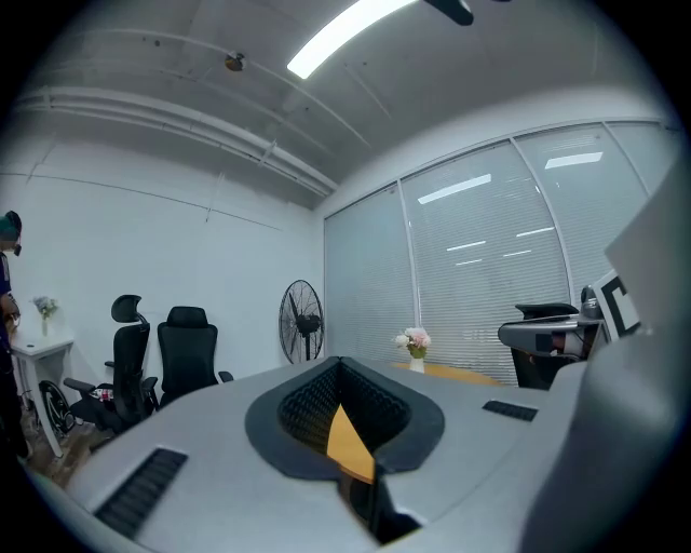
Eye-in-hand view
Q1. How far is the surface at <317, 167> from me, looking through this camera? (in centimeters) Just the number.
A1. 250.8

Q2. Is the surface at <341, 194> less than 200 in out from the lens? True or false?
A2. true

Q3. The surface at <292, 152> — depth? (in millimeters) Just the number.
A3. 2155

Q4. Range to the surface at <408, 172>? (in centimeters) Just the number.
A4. 144.5

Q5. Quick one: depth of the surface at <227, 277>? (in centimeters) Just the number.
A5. 150.8

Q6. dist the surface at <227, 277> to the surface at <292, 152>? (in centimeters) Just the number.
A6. 210.1

